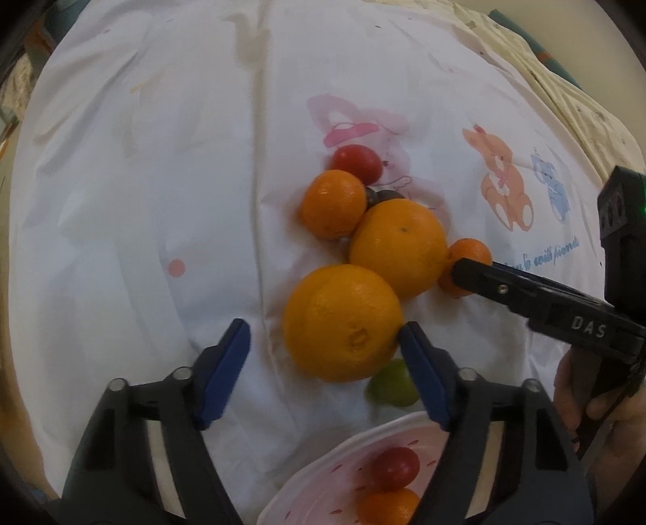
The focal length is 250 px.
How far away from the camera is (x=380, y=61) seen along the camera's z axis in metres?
0.226

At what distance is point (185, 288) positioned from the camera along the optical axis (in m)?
0.122

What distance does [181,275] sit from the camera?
122 millimetres

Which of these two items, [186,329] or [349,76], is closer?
[186,329]

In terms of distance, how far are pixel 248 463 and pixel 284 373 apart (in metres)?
0.063

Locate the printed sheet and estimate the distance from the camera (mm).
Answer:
(121, 202), 115 mm

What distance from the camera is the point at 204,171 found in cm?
13.9

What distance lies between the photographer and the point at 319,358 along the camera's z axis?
0.345ft

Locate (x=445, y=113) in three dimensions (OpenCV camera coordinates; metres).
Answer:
(0.136, -0.166, 0.223)

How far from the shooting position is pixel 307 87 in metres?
0.190

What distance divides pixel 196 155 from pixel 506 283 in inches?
8.05

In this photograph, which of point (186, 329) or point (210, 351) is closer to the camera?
point (210, 351)

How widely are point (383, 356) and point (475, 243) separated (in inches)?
4.26

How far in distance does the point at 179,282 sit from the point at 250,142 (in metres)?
0.102

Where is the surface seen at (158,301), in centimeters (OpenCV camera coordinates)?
(-9.2, 2.3, 11.3)

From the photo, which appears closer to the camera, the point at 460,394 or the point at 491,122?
the point at 460,394

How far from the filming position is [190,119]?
0.471ft

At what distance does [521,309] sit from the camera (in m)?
0.096

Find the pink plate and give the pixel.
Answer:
(323, 485)
